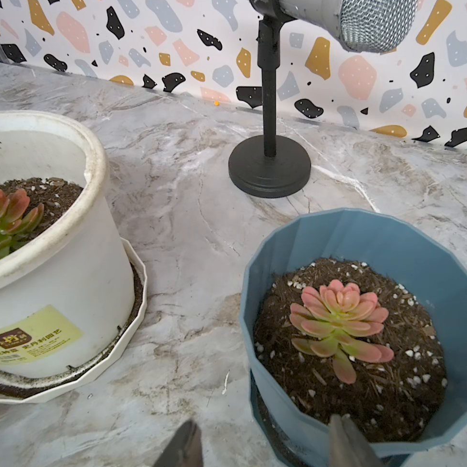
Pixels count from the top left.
The blue-grey pot near x=463, y=285: nearer than 30 centimeters to the end effector's fingertips? Write 1 for yes and 0 for no.
Answer: 1
How far forward is the small black stand near x=270, y=100, measured from the fingertips along where the gripper points? Use a full sentence.
Answer: The remaining forward travel before the fingers are even with the small black stand near x=270, y=100 is 33.3 centimeters.
What is the current distance between the fingertips and the wider white pot near x=53, y=285? Reply in plain English.
Answer: Distance from the fingertips to the wider white pot near x=53, y=285: 17.4 centimeters.
how much do we translate the arm in the plane at right angles to the fingers to target the small black stand near x=270, y=100
Use a full sentence.
Answer: Along its own axes, the gripper should go toward the small black stand near x=270, y=100 by 0.1 centimeters left and 6.7 centimeters up.
Where is the succulent near x=338, y=324 left-right relative to the gripper fingers, and how far? Use a full sentence.
Answer: The horizontal offset in the image from the tool tip to the succulent near x=338, y=324 is 4.2 centimeters right.
how far ahead of the gripper tips is the succulent near x=338, y=324 along its axis
Use a full sentence.
Answer: Counting only the direction the gripper points, the succulent near x=338, y=324 is ahead of the jaw tips by 9.7 centimeters.
